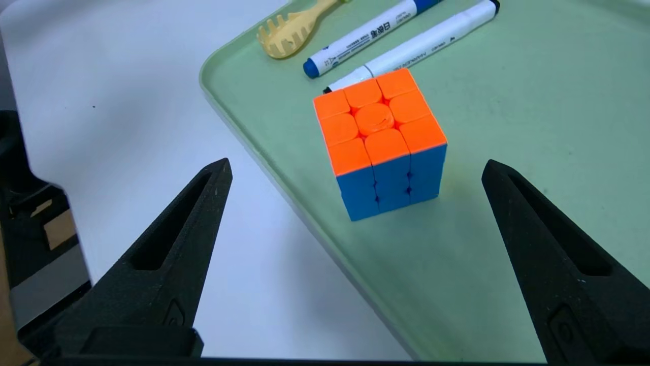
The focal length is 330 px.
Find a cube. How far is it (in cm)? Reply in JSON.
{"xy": [384, 139], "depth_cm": 15.9}
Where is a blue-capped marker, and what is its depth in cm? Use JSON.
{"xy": [355, 41], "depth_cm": 26.3}
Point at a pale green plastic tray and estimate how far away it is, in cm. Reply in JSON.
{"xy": [535, 88], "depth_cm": 22.5}
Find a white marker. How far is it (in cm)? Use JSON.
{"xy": [450, 31], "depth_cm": 24.7}
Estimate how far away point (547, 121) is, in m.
0.213
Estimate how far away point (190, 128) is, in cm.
27.5
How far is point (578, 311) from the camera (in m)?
0.075
